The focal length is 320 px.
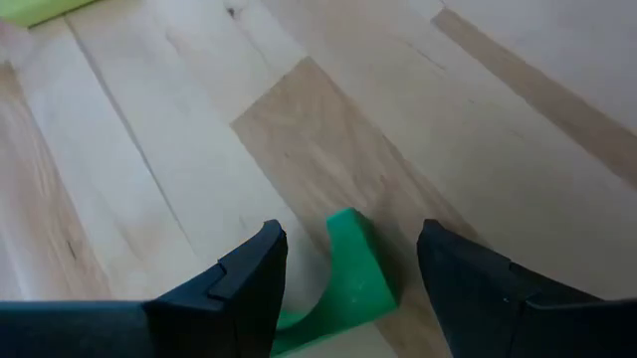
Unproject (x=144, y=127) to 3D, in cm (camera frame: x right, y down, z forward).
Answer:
(-8.5, -2.6, 15.4)

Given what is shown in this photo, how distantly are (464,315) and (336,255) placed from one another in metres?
0.04

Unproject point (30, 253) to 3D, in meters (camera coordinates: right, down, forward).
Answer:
(-0.143, 0.035, 0.157)

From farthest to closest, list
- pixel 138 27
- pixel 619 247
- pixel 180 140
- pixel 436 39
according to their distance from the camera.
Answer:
pixel 138 27 > pixel 180 140 > pixel 436 39 > pixel 619 247

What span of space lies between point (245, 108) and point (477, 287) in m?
0.11

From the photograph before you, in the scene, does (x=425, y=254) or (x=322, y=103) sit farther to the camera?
(x=322, y=103)

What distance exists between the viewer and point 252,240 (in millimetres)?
89

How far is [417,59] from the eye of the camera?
125 mm

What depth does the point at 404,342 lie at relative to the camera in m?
0.11

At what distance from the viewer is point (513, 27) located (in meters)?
0.12

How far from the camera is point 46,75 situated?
0.590ft

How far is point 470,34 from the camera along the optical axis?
121 millimetres

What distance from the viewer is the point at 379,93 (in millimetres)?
126

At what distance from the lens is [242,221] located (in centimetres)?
13.1

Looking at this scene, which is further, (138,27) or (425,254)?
(138,27)

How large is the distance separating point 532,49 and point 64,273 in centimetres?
21.9

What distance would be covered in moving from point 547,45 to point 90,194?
20.4cm

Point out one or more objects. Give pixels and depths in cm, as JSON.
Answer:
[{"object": "table", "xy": [179, 149], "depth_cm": 14.6}]
